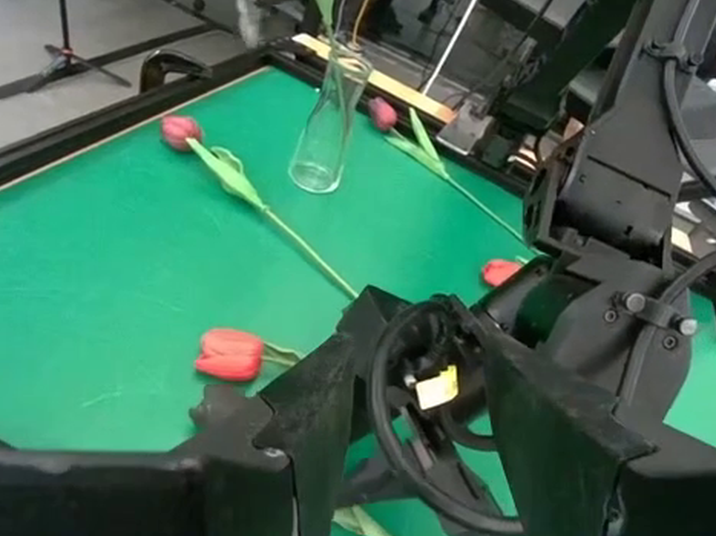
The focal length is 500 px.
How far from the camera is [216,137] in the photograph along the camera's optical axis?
569 mm

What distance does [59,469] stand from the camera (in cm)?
3.5

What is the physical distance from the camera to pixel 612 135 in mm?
239

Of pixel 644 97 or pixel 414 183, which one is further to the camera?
pixel 414 183

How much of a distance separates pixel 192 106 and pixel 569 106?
0.453 metres

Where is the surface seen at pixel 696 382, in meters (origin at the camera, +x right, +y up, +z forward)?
(0.373, -0.126, 0.539)

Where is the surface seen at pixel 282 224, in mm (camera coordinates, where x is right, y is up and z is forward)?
(-74, 43, 490)

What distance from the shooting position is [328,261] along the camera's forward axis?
1.588 ft

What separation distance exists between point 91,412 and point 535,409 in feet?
1.044

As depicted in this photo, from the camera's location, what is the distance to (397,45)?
10.773 feet

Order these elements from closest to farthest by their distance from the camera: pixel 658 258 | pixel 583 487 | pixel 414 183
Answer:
1. pixel 583 487
2. pixel 658 258
3. pixel 414 183

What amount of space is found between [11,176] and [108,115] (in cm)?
12.1

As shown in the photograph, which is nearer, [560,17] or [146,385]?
[146,385]

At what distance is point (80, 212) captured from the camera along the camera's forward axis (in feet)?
1.399

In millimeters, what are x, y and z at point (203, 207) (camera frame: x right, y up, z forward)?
(-149, 58, 479)

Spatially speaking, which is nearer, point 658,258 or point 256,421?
point 256,421

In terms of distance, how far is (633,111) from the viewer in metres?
0.241

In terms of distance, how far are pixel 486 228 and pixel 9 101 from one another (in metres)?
1.939

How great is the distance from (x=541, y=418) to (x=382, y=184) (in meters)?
0.557

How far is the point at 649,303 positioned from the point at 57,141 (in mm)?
486

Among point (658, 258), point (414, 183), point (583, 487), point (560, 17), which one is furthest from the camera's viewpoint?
point (560, 17)

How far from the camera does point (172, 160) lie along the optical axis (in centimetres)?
51.4

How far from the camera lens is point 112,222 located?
1.410 feet
